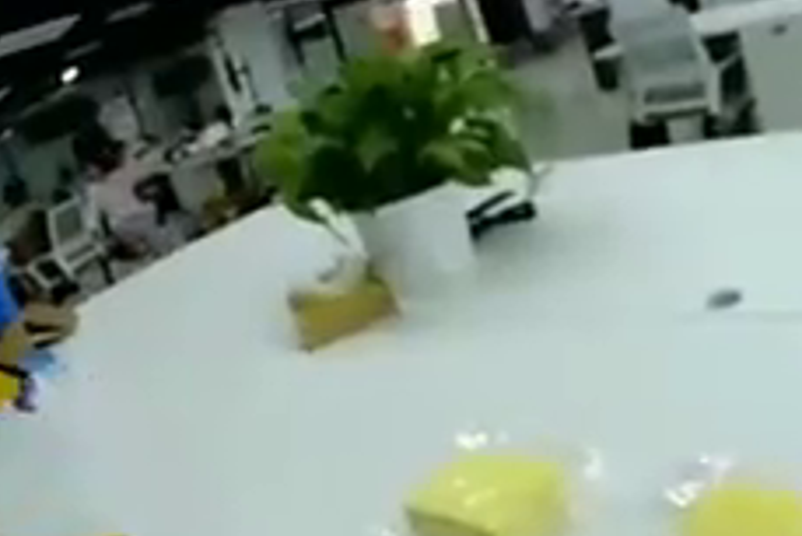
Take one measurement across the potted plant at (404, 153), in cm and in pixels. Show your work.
Actual size ≈ 28.8 cm
Opposite edges: (351, 222), (483, 54)
Apparent size = sqrt((483 - 351)^2 + (222 - 54)^2) = 214 px
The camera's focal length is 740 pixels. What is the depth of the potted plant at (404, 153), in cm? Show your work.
Distance from the camera = focal length * actual size / apparent size = 740 * 28.8 / 214 = 99.6 cm
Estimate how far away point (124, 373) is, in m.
1.062
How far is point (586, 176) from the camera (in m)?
1.303
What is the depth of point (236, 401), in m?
0.816
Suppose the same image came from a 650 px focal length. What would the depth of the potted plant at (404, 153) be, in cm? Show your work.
Distance from the camera = focal length * actual size / apparent size = 650 * 28.8 / 214 = 87.5 cm
